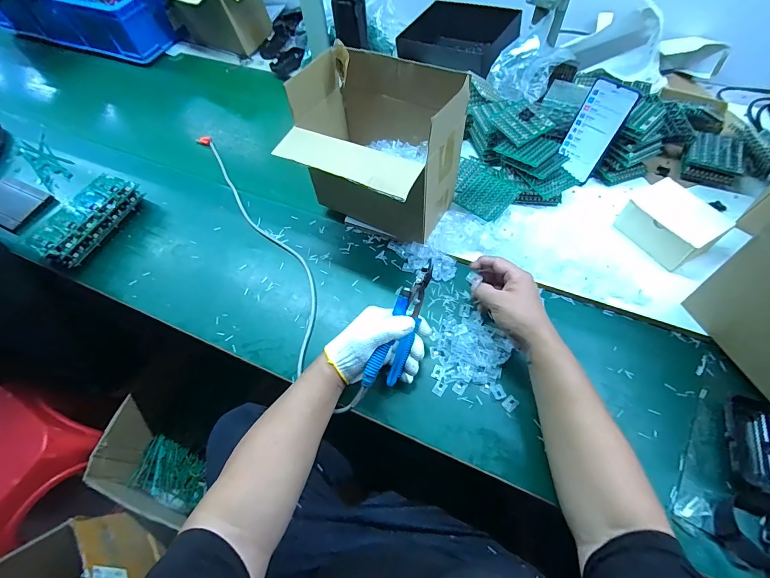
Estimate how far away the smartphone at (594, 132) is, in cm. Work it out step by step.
Opposite edges: (636, 90), (576, 184)
Actual span parallel to the image plane ≈ 19.6 cm
Apparent span = √((636 − 576)² + (184 − 90)²) = 112 px
Focal length ≈ 370 px
Depth = focal length × actual span / apparent span = 370 × 19.6 / 112 = 64.8 cm
